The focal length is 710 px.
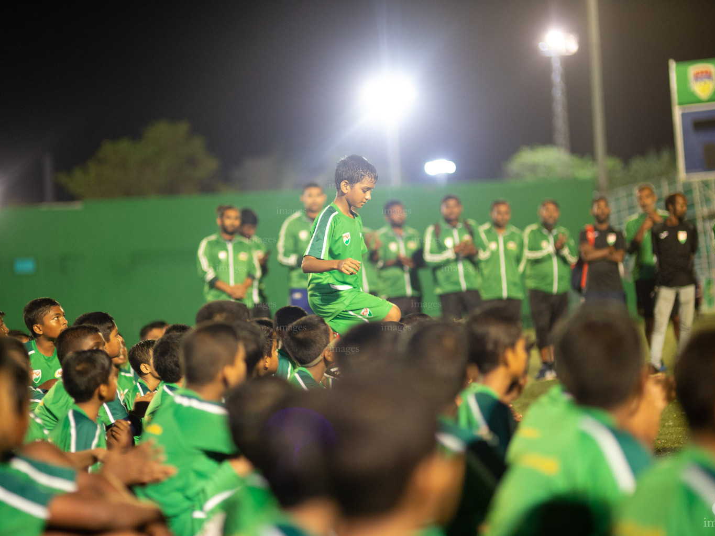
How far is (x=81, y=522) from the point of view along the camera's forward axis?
2169 millimetres

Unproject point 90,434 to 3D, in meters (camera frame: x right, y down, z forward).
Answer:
(-1.28, 0.80, 3.37)

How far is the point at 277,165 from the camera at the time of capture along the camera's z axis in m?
60.1

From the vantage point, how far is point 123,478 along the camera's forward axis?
2750mm

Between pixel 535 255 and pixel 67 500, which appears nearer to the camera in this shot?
pixel 67 500

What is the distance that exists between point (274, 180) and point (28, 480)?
2315 inches

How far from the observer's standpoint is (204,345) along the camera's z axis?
3.08 meters

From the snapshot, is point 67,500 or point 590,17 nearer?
point 67,500

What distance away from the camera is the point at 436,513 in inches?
69.3

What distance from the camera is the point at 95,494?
2306 millimetres

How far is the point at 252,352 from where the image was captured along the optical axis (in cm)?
374

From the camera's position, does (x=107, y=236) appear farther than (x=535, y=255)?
Yes

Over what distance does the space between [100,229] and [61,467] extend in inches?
482

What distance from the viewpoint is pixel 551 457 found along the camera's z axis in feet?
6.86

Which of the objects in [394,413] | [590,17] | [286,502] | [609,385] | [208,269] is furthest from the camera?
[590,17]

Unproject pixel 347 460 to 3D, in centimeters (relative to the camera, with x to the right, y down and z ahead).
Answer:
(-2, 41, 149)

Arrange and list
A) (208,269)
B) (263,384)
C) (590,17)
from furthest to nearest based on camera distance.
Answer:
(590,17) > (208,269) > (263,384)

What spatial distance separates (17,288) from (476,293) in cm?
914

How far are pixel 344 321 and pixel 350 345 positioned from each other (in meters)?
1.95

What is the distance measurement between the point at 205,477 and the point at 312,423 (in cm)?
134

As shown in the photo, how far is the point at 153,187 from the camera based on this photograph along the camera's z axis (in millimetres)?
50813

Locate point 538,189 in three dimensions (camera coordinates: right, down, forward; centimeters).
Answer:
(353, -153, 1391)

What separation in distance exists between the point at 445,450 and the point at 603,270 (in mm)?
7672
